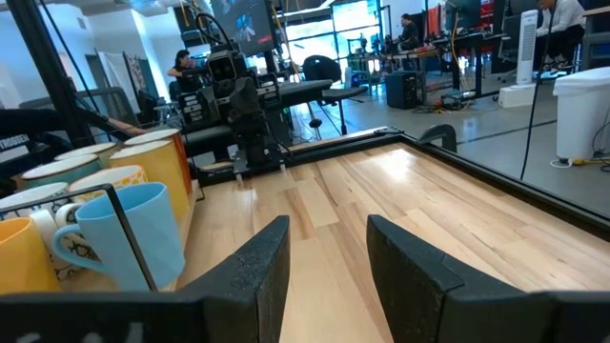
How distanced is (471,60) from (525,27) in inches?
29.07

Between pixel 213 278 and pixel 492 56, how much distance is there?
5829 millimetres

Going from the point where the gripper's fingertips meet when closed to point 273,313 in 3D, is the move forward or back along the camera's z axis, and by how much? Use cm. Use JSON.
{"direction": "back", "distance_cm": 3.5}

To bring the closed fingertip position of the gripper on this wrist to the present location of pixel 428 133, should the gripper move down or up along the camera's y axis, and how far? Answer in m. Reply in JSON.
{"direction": "up", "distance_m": 0.106}

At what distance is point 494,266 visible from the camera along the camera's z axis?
12.98 inches

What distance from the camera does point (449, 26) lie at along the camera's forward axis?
4.138 metres

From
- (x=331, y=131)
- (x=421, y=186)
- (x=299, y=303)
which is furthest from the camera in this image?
(x=331, y=131)

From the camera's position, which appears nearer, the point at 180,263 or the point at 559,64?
the point at 180,263

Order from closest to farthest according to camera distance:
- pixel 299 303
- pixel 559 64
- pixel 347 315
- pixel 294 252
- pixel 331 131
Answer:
pixel 347 315, pixel 299 303, pixel 294 252, pixel 331 131, pixel 559 64

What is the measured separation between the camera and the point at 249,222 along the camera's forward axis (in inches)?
20.75

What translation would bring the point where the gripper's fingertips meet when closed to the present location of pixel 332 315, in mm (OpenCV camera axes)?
(16, 122, 195)

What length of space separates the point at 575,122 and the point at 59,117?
309.8 cm

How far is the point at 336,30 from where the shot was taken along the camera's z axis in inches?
182.88

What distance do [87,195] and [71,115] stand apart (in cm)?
41.6

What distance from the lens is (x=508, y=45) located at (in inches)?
174.35

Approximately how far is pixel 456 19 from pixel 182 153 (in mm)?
4605

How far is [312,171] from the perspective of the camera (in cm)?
70.3

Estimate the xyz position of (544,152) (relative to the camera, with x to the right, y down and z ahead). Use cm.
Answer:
(210.0, -17.7, 269.0)

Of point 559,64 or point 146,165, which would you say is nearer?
point 146,165

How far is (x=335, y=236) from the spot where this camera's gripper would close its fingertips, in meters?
0.340

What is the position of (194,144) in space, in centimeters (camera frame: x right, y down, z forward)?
(-37.3, -9.7, 104.2)

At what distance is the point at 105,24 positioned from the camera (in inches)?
172.77

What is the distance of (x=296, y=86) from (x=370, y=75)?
13.126 feet

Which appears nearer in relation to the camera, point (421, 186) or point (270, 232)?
point (270, 232)

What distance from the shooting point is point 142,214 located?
28.9 cm

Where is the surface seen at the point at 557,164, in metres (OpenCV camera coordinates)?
(2.004, -0.069, 2.440)

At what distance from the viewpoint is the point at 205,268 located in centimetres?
42.0
